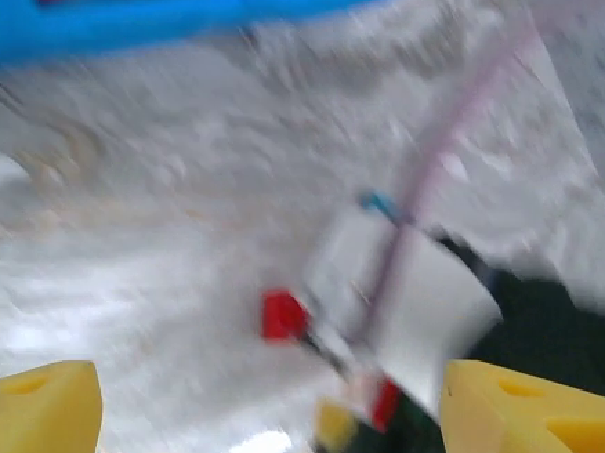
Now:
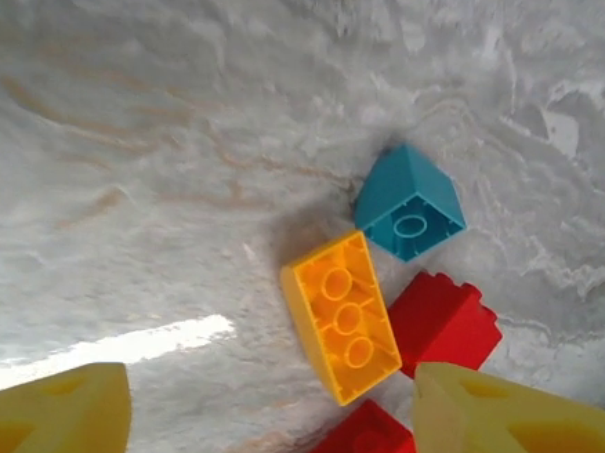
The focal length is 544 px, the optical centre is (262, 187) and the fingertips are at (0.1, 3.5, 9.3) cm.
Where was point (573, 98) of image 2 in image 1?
[451, 144]
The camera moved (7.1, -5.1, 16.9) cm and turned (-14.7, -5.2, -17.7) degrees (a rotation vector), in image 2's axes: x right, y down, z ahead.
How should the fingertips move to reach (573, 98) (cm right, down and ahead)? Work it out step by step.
In image 1: (451, 144)
Lens distortion: small, but the parallax is too slight for a reliable depth
Depth by eye ≈ 27.9 cm
Right of the camera ≈ 16.2 cm
Down from the camera ≈ -4.6 cm
Offset = (right, down, depth) - fingertips = (16.2, -4.6, 27.9) - (0.1, 3.5, 9.3) = (16.1, -8.1, 18.6) cm
Would closing now pinch that exact spot? no
